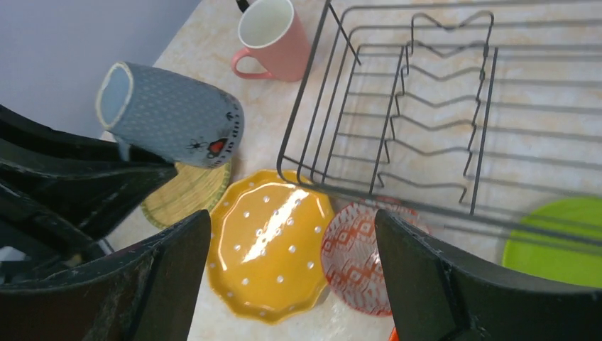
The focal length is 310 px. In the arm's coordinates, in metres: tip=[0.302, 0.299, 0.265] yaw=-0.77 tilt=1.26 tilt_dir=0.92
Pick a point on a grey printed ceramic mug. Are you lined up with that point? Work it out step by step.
Grey printed ceramic mug: pixel (166, 114)
Where the gripper would land if lowered straight down: (366, 259)
Gap right in the picture ≈ -0.088 m
Gap up in the picture ≈ 0.073 m
Picture right, in the arm's axes = (cos(yaw), sin(yaw)) = (cos(-0.77), sin(-0.77)) = (0.718, -0.696)
Picture up, in the arm's axes = (-sin(yaw), cos(yaw)) = (0.696, 0.718)
Move = gap right × picture right + gap up × picture up = -0.088 × (0.718, -0.696) + 0.073 × (0.696, 0.718) = (-0.012, 0.114) m
Target = tip + move = (0.302, 0.299) + (-0.012, 0.114) = (0.290, 0.413) m
Distance to move = √((-0.012)² + 0.114²) = 0.115 m
Lined up (within 0.02 m)? 0.115 ≥ 0.02, so no
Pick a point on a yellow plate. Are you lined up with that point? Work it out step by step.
Yellow plate: pixel (270, 216)
Where the gripper would land if lowered straight down: (366, 259)
Gap right in the picture ≈ -0.124 m
Gap up in the picture ≈ 0.061 m
Picture right, in the arm's axes = (cos(yaw), sin(yaw)) = (cos(-0.77), sin(-0.77)) = (0.718, -0.696)
Picture up, in the arm's axes = (-sin(yaw), cos(yaw)) = (0.696, 0.718)
Move = gap right × picture right + gap up × picture up = -0.124 × (0.718, -0.696) + 0.061 × (0.696, 0.718) = (-0.047, 0.130) m
Target = tip + move = (0.302, 0.299) + (-0.047, 0.130) = (0.255, 0.429) m
Distance to move = √((-0.047)² + 0.130²) = 0.138 m
Lined up (within 0.02 m)? 0.138 ≥ 0.02, so no
